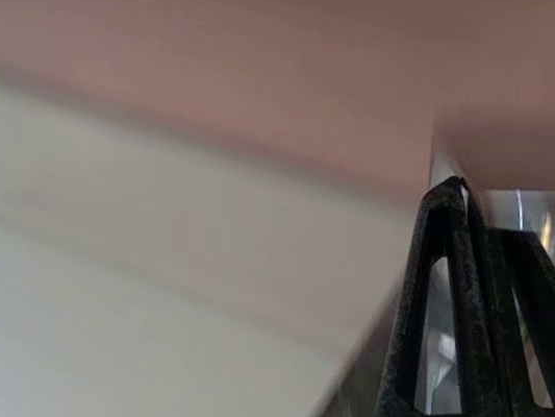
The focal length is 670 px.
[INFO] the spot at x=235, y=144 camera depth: 27.2cm.
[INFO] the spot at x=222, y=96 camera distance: 26.2cm.
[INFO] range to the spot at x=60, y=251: 36.7cm.
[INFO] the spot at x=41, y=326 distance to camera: 33.6cm.
